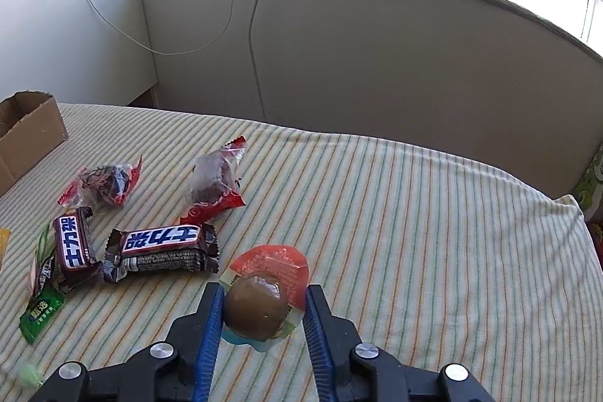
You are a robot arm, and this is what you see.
Question: If the robot turns its camera a little to the right, does the striped cloth at column 446, row 258 move toward the middle of the view?
Answer: yes

Question: If this photo were flipped left to right, which half would the part of the cardboard box at column 24, row 126 appear in, left or right?
Answer: right

